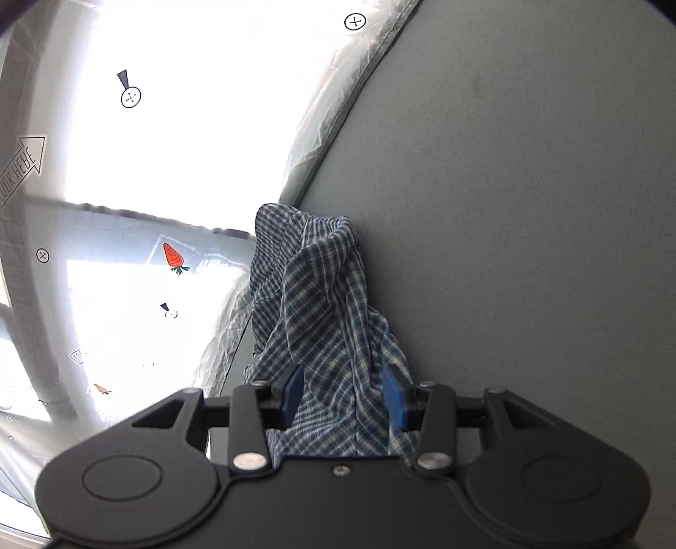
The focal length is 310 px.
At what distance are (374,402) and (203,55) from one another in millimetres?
410

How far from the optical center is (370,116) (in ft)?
1.02

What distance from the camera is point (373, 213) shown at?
11.30 inches

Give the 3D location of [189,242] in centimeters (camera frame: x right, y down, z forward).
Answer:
(-24.2, -7.7, 44.3)

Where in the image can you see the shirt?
(313, 287)

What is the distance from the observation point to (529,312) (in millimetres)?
154

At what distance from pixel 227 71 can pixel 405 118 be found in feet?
0.75

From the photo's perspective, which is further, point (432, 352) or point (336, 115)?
point (336, 115)

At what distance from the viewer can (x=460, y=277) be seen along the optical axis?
19.8 centimetres

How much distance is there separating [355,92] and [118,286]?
48.3cm

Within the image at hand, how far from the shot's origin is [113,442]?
0.166 ft

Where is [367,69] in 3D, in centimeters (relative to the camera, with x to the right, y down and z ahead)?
(2.9, -28.5, 32.8)

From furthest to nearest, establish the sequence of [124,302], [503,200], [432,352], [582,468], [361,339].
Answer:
[124,302] → [361,339] → [432,352] → [503,200] → [582,468]

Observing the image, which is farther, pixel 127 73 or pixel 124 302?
pixel 124 302

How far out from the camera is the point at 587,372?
118mm

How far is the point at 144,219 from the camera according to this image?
0.38m

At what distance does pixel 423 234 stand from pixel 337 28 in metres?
0.33

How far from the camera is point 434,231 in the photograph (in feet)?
0.73
